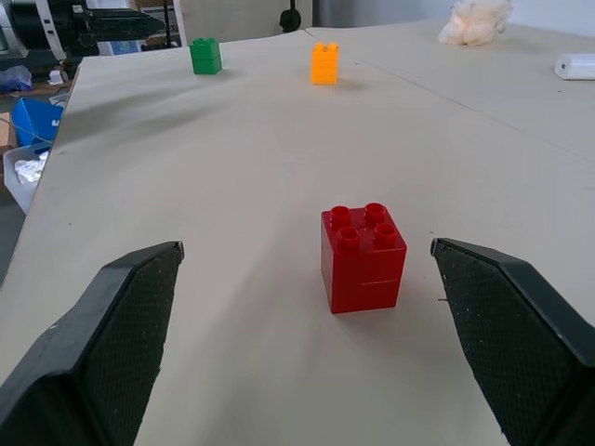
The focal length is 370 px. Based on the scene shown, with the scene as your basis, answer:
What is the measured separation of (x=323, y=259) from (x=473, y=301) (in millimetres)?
103

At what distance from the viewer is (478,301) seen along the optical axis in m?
0.080

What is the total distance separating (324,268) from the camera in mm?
177

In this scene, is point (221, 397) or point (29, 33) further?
point (29, 33)

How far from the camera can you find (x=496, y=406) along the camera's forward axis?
2.87 inches

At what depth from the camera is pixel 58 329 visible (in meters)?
0.060

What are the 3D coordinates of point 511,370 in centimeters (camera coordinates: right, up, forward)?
(4.1, -2.8, 6.8)

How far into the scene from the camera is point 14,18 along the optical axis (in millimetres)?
335

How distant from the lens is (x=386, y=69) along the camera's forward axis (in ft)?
1.618

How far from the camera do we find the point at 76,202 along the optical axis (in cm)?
25.8

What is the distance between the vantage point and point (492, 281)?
7.5cm

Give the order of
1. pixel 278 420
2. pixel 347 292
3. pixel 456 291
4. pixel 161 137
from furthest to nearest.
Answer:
pixel 161 137
pixel 347 292
pixel 278 420
pixel 456 291

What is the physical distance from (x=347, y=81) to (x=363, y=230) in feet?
1.138

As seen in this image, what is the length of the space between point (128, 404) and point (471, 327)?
0.240 ft

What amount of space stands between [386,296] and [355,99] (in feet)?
0.942

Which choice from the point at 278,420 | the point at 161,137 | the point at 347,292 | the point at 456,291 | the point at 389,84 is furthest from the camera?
the point at 389,84

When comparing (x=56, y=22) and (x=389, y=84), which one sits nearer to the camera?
(x=56, y=22)

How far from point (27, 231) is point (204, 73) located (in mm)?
347

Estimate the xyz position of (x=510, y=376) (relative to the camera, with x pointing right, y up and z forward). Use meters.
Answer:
(0.041, -0.029, 0.069)

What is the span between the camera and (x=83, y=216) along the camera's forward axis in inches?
9.61

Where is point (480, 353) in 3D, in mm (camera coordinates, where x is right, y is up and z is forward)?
(41, -29, 79)

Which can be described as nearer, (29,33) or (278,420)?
(278,420)

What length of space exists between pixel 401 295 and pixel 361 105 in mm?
261
